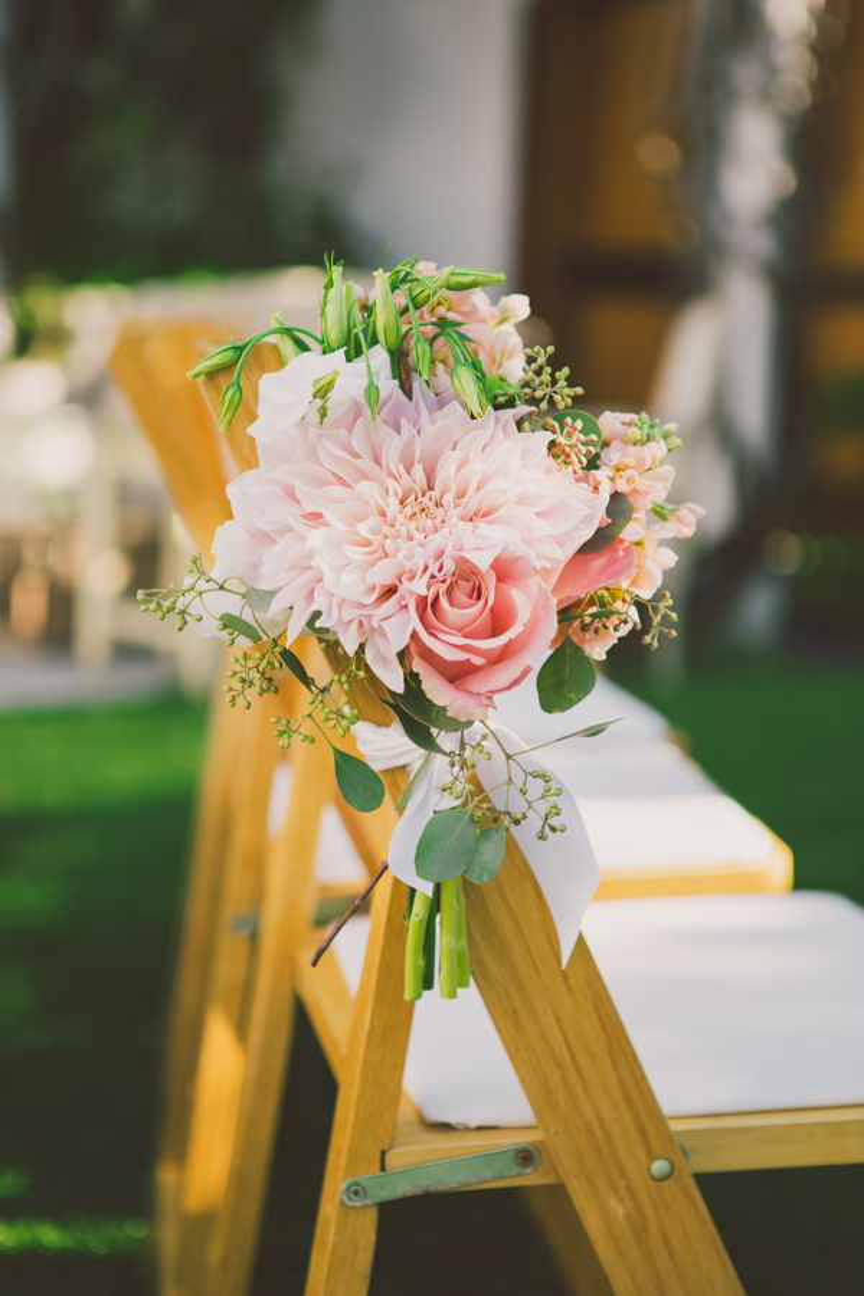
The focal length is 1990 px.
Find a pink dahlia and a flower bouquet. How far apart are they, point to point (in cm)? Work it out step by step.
Pink dahlia: pixel (414, 542), depth ≈ 84.6 cm
Flower bouquet: pixel (432, 563), depth ≈ 84.2 cm
Gap across the image ≈ 1.2 cm
Depth gap = 84.6 - 84.2 = 0.4 cm
Distance = √(gap across the image² + depth gap²) = √(1.2² + 0.4²) = 1.3 cm
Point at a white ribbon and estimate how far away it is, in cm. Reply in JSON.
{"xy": [545, 858], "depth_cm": 93.0}
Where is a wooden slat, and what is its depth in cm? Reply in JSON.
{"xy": [177, 416], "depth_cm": 124.2}
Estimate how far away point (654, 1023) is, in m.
1.074
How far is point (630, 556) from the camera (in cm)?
88.5
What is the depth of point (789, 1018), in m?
1.083
